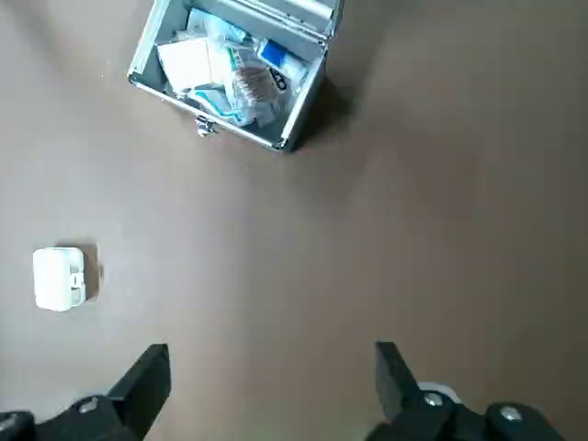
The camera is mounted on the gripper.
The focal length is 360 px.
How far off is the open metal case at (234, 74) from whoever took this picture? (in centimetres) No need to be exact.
55 cm
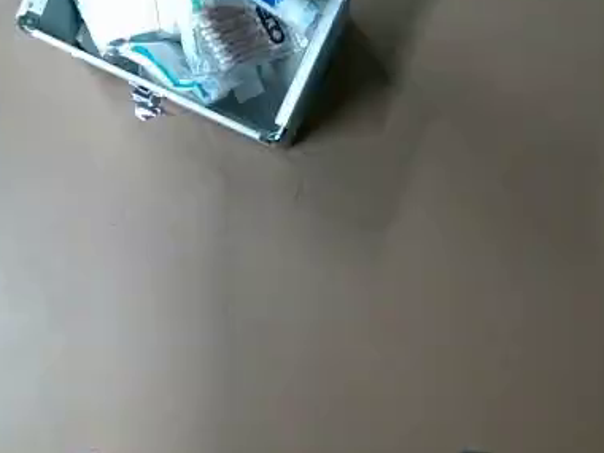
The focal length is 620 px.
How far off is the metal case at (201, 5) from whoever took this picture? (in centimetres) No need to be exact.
58 cm
